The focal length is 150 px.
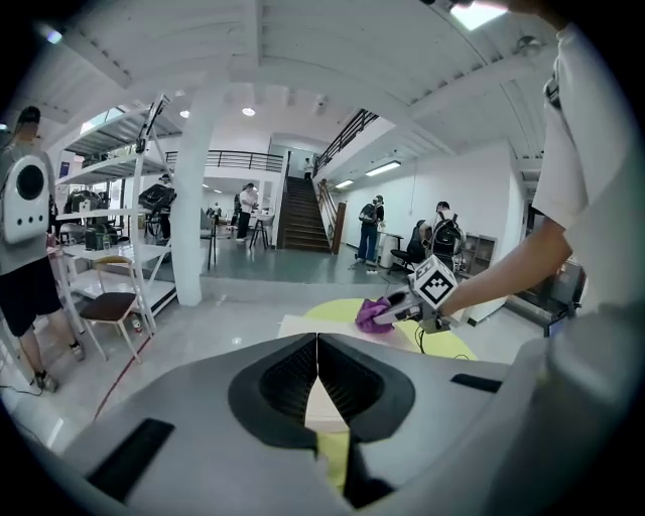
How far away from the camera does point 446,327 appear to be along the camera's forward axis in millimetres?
269

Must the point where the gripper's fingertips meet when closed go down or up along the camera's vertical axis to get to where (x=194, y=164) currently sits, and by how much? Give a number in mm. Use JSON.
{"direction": "up", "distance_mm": 963}

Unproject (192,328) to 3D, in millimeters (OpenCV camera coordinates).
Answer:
(-1169, 645, 1108)

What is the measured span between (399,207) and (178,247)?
4.045 m

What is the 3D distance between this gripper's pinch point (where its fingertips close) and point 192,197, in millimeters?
1775

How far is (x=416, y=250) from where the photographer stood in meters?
2.580

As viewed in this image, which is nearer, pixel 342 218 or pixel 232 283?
pixel 232 283

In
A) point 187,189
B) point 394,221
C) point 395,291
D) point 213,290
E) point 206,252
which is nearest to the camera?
point 395,291

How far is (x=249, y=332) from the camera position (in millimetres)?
1283

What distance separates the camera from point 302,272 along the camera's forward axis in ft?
7.141

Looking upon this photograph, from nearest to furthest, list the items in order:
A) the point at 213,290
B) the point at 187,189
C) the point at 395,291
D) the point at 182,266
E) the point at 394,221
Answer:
the point at 395,291
the point at 187,189
the point at 182,266
the point at 213,290
the point at 394,221

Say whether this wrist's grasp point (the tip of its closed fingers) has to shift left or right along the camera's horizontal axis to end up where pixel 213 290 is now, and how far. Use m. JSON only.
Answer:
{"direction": "left", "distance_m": 1.256}

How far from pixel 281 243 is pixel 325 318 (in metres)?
3.045

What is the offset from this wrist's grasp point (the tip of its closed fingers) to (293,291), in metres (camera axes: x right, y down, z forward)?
(-0.313, 0.352, 1.727)

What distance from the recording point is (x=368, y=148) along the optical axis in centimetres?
253.7

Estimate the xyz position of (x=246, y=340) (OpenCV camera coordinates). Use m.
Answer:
(-0.637, 0.720, 1.181)

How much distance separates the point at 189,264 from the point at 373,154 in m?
3.699

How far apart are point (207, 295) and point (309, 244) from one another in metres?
2.613

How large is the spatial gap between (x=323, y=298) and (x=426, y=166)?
10.718 feet

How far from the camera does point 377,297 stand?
2.202m

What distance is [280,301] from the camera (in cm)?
183.7

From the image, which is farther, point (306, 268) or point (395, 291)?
point (306, 268)

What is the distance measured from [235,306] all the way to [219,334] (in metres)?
0.464

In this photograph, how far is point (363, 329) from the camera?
13.75 inches

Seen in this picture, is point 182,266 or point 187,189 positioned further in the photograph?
point 182,266

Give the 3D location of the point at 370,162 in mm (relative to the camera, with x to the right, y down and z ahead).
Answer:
(1323, -2464, 3399)

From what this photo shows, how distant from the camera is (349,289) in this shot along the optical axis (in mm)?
2027
